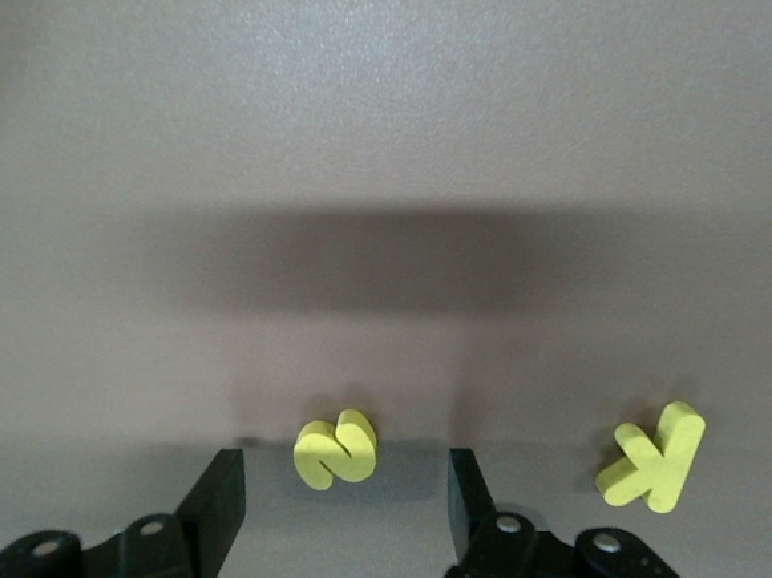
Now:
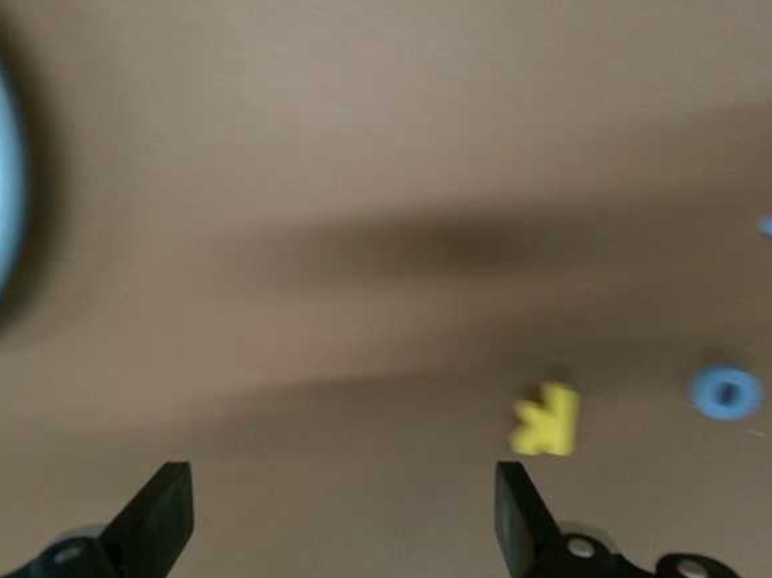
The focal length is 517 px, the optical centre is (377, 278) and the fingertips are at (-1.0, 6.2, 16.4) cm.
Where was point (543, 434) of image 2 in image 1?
[647, 478]
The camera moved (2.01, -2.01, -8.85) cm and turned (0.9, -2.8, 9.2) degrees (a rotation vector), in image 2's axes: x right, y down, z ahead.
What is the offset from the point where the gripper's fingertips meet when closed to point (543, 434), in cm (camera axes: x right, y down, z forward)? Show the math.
Same point in image 1: (647, 478)
Lens distortion: small
With the camera's turn undone = (647, 478) rotated by (-0.9, 2.8, -9.2) degrees = (712, 444)
Shift in x = 712 − 543 = 169 px
Pixels from centre = 712 − 377 = 335 px
Depth = (focal length × move right − pixels from centre × move ahead) / shift = (517 × 2.01 − 335 × (-8.85)) / 169 = (1039.17 − (-2964.75)) / 169 = 4003.92 / 169 = 23.7 cm
Right of the camera = (x − centre x) × depth / focal length = (543 − 377) × 23.7 / 517 = 7.6 cm
Down from the camera = (y − centre y) × depth / focal length = (434 − 278) × 23.7 / 517 = 7.2 cm
Offset = (right, down, depth) − fingertips = (7.6, 7.2, 23.7) − (-1.0, 6.2, 16.4) = (8.6, 1.0, 7.3) cm
Between the fingers? no
